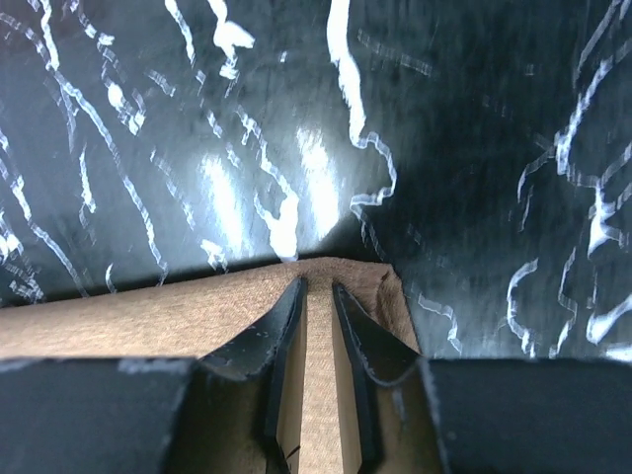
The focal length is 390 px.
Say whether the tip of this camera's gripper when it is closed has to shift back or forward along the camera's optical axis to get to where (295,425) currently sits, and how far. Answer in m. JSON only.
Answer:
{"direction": "back", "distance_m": 0.049}

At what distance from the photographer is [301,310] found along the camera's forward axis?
0.125 meters

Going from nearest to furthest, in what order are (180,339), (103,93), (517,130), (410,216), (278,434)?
(278,434) → (517,130) → (410,216) → (103,93) → (180,339)

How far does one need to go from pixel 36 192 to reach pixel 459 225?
0.198 m

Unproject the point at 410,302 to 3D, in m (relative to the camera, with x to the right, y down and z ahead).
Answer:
(0.033, 0.023, 0.143)

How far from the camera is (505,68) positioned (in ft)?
0.331

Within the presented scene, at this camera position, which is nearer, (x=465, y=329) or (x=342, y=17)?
(x=342, y=17)

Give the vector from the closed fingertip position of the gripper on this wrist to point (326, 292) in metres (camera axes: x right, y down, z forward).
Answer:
(0.004, 0.001, 0.002)

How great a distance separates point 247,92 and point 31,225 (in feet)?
0.510

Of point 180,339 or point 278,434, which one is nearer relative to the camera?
point 278,434

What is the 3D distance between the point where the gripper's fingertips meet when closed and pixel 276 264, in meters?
0.021

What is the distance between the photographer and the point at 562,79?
0.098 meters

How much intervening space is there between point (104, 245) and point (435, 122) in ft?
0.539

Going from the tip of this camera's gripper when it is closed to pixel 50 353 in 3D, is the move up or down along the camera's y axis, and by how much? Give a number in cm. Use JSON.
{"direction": "down", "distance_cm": 5.0}

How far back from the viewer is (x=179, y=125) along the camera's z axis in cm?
14.4

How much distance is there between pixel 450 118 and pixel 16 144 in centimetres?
19.3

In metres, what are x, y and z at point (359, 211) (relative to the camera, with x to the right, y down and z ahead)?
(0.014, -0.010, 0.134)

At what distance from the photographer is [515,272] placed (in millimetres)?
124

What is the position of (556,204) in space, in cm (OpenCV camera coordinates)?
(6.9, -1.1, 11.1)

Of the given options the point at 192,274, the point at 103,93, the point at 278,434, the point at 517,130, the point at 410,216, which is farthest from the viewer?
the point at 192,274

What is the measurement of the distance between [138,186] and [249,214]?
53 mm

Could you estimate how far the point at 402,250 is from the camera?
0.442ft

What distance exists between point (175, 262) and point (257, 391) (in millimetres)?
144

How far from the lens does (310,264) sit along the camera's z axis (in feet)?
0.491

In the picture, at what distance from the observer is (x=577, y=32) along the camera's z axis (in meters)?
0.092

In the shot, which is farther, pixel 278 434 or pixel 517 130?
pixel 517 130

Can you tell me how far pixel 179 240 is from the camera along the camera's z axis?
170 millimetres
